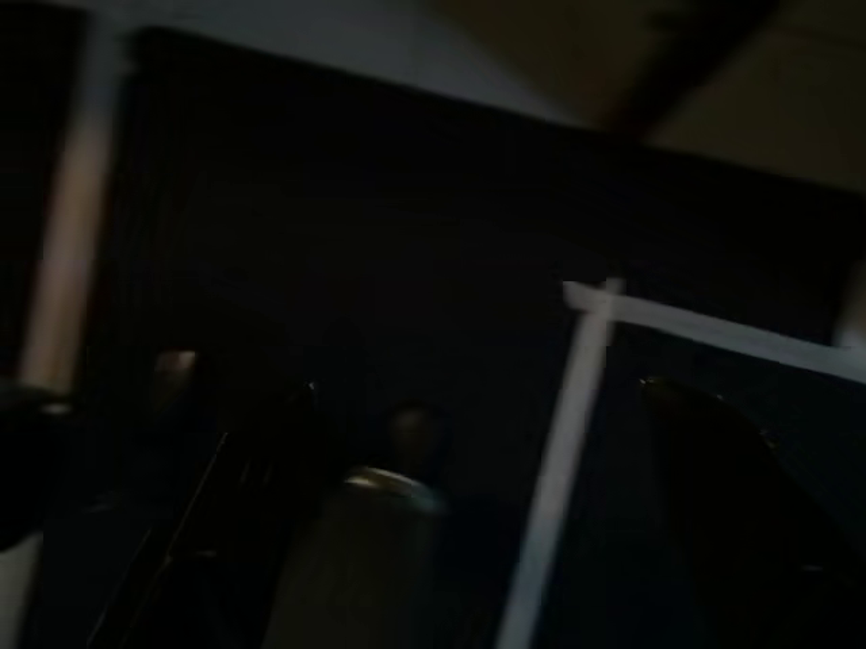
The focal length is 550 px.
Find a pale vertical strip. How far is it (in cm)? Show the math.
Position in the image: (585, 368)
Edge pixels: (543, 461), (577, 469)
Size in pixels = √((577 − 543)² + (469 − 461)²) = 35 px
Actual size ≈ 4.0 cm
Depth = focal length × actual size ÷ size in pixels = 550 × 4.0 ÷ 35 = 62.9 cm
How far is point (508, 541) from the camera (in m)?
0.629
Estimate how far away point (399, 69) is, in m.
0.697
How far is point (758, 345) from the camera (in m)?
0.645
